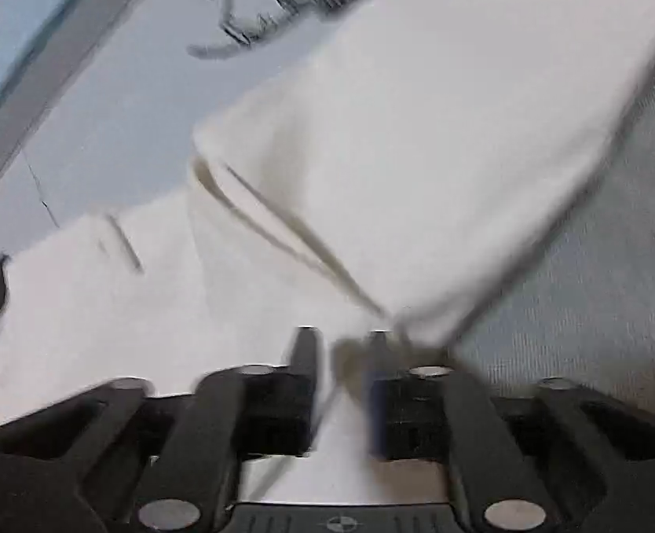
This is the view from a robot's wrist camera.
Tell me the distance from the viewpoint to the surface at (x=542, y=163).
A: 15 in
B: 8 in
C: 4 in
B: 8 in
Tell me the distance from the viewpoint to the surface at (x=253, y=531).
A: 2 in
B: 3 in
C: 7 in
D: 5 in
A: 2 in
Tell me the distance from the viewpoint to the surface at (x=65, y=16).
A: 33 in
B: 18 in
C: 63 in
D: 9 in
B: 18 in
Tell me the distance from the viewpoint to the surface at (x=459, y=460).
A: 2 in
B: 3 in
B: 3 in
